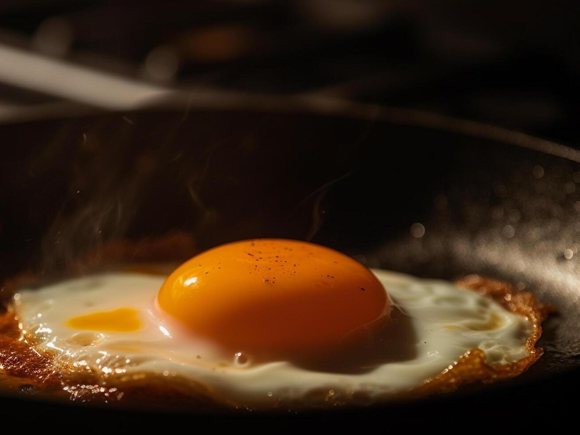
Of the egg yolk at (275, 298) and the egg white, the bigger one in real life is the egg white.
